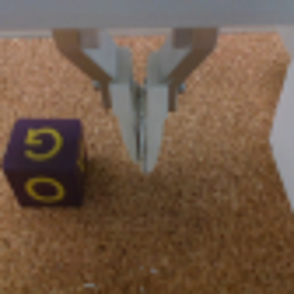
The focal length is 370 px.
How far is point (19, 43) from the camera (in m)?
0.29
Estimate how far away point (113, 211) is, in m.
0.20
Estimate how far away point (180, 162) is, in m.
0.22
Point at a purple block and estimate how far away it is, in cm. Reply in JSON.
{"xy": [43, 159], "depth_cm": 18.0}
